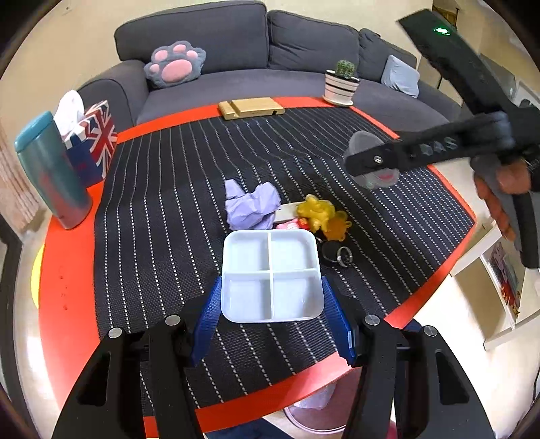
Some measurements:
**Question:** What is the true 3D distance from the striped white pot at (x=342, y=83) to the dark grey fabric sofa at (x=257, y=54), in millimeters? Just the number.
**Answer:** 754

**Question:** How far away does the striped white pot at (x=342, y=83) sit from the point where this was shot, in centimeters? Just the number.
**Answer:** 41.2

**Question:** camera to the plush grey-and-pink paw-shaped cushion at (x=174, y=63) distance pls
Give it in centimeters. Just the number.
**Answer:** 59.7

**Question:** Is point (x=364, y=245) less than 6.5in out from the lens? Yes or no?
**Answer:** no

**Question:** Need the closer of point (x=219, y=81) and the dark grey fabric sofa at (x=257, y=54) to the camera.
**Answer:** point (x=219, y=81)

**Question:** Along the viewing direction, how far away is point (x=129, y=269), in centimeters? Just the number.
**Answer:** 16.9

